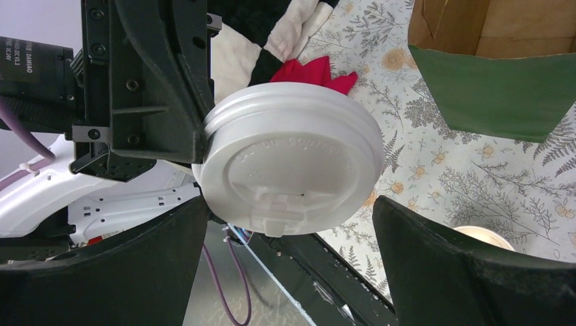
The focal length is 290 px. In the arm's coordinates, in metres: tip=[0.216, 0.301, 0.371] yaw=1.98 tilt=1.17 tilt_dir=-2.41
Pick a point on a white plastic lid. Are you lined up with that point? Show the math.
White plastic lid: at (289, 172)
Spot straight below the gripper: (289, 202)
Error right in the picture ≈ 0.018 m
Error up in the picture ≈ 0.011 m
Picture right, in the arm's axes = (cos(yaw), sin(yaw)) = (cos(1.98), sin(1.98)) = (-0.398, 0.917)
Picture up, in the arm's axes = (-sin(yaw), cos(yaw)) = (-0.917, -0.398)
Move = error right · picture right + error up · picture up = 0.018 · (-0.398, 0.917) + 0.011 · (-0.917, -0.398) = (-0.017, 0.012) m
Goal = tip + move = (0.216, 0.301) + (-0.017, 0.012) = (0.199, 0.313) m
Length of the move = √((-0.017)² + 0.012²) = 0.021 m
Lined up (within 0.02 m)? 0.021 ≥ 0.02, so no
